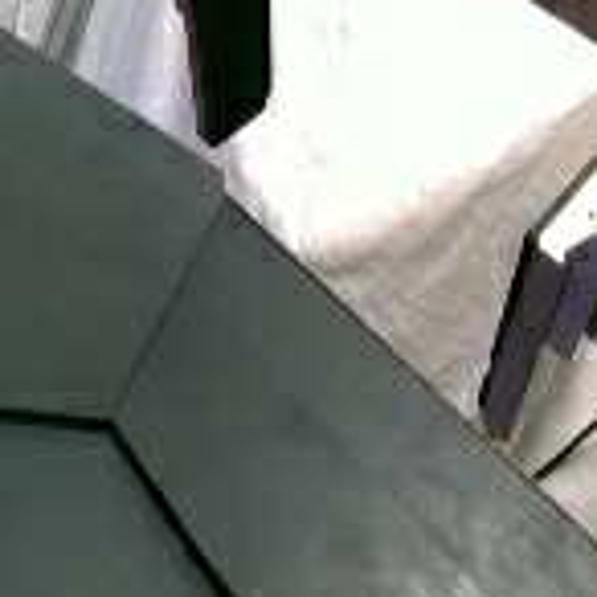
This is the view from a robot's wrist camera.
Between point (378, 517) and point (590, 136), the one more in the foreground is point (378, 517).
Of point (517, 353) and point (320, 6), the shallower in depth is point (517, 353).
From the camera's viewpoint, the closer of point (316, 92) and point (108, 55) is point (316, 92).
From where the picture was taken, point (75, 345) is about 0.473 m away.
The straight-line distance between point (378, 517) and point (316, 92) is 0.396 m.
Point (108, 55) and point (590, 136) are 0.647 m apart.
